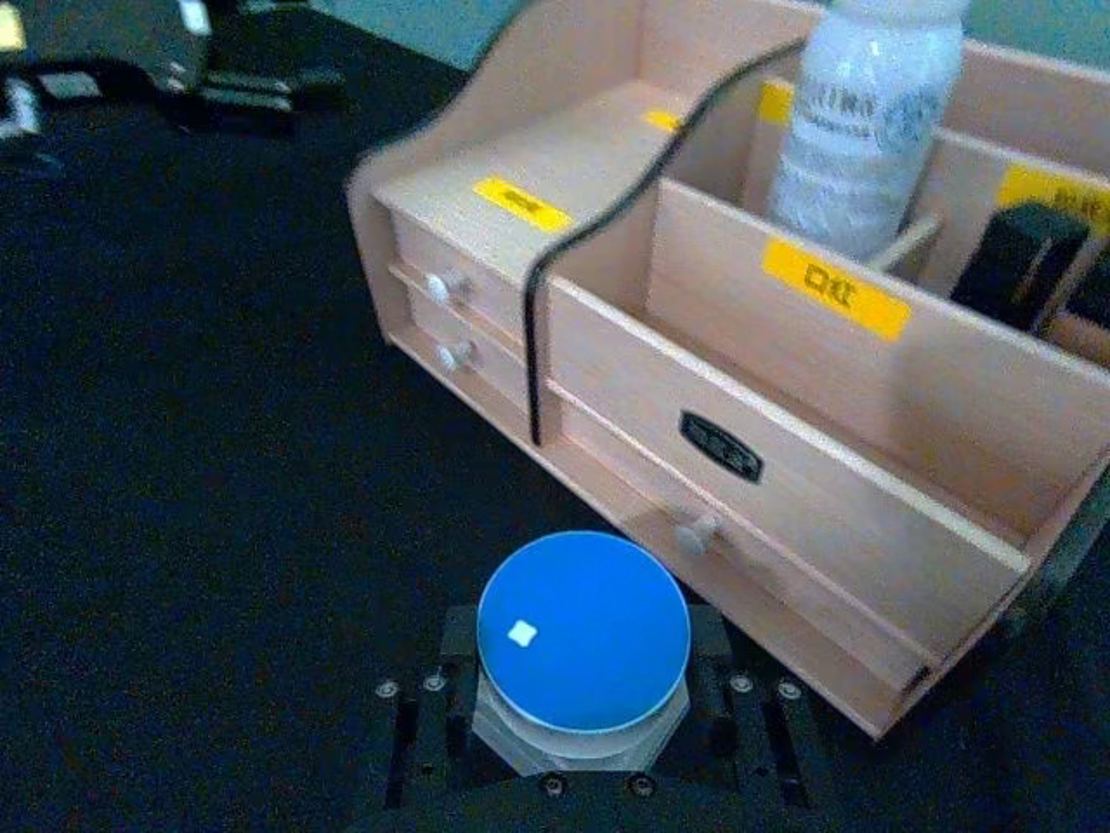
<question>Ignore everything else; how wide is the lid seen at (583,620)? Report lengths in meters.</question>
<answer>0.047</answer>
